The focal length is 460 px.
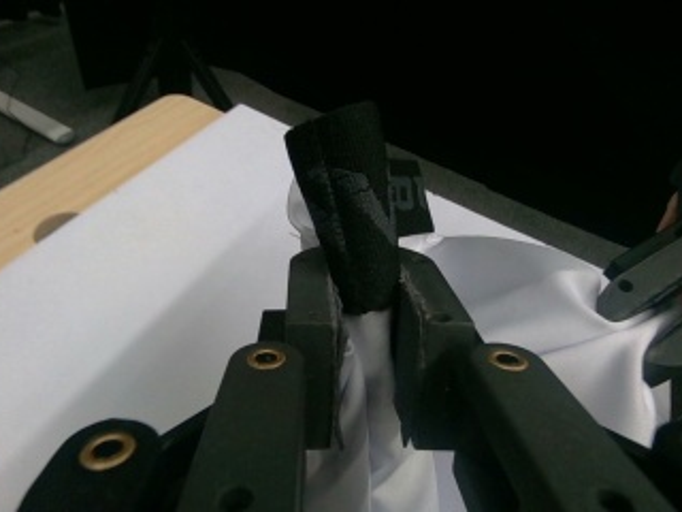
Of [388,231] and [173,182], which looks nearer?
[388,231]

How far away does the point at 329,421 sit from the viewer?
0.258 ft

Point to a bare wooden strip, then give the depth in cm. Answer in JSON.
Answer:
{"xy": [5, 225], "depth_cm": 38.8}

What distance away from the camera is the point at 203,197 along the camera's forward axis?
431 mm

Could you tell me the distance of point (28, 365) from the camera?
29.6cm

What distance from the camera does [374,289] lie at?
93 millimetres

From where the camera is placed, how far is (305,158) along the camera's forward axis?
0.090 metres

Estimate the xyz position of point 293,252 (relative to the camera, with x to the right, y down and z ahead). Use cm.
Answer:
(-4.3, -0.3, 40.6)

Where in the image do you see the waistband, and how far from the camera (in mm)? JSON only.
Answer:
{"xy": [350, 201], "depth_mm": 89}

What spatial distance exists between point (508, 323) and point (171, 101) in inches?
21.47

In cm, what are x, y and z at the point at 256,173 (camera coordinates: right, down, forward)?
(-8.6, -8.4, 46.6)

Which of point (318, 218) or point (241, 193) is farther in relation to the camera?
point (241, 193)

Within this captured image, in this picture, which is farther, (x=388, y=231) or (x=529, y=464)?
(x=388, y=231)

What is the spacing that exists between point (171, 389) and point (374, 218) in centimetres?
26.5

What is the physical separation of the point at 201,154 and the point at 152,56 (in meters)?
1.113

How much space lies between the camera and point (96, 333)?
320 millimetres

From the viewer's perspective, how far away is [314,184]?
0.296 ft

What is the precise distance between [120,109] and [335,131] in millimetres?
1553

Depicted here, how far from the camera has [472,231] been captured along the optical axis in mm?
468
